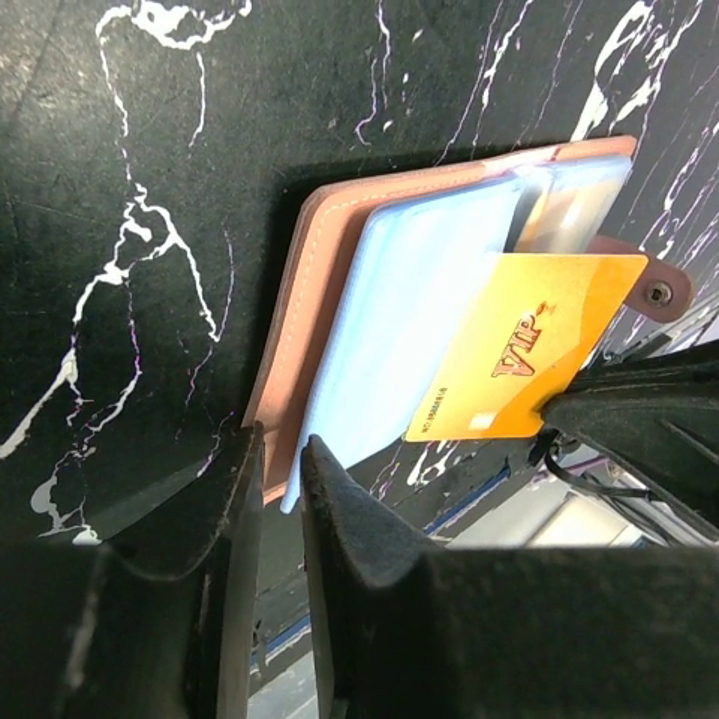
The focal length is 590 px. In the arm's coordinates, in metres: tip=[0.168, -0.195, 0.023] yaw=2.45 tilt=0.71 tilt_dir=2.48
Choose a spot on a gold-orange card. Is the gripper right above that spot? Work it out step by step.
Gold-orange card: at (535, 322)
Going straight down, the gripper lands at: (276, 434)
Gap right in the picture: about 0.092 m
Gap up in the picture: about -0.007 m, after correcting for the viewing angle (in raw pixels, the point is above the landing spot)
Picture right, in the arm's axes = (cos(yaw), sin(yaw)) = (cos(2.45), sin(2.45)) = (-0.770, 0.638)
Picture up, in the arm's axes = (-sin(yaw), cos(yaw)) = (-0.638, -0.770)
Move = gap right * picture right + gap up * picture up = 0.092 * (-0.770, 0.638) + (-0.007) * (-0.638, -0.770) = (-0.066, 0.064) m
Target = tip + move = (0.168, -0.195) + (-0.066, 0.064) = (0.102, -0.131) m
Distance to move = sqrt((-0.066)^2 + 0.064^2) = 0.092 m
Lined up (within 0.02 m)? 0.092 >= 0.02, so no
